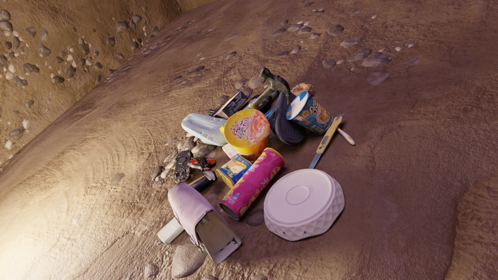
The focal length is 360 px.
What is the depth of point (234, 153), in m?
1.166
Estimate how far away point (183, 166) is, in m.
1.206
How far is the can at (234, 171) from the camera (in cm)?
105.2
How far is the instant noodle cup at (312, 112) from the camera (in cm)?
104.3
